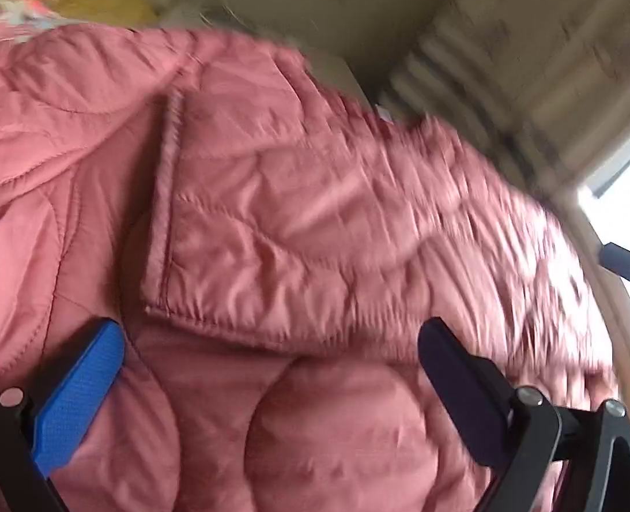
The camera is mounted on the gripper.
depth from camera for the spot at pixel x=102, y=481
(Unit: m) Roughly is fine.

0.07 m

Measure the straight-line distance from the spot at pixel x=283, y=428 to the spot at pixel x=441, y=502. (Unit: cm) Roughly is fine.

8 cm

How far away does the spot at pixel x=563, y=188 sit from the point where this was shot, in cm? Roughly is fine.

49 cm

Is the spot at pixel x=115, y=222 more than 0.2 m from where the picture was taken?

No

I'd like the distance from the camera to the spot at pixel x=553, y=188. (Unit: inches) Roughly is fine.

20 in

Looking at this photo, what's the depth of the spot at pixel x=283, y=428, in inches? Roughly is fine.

4 in

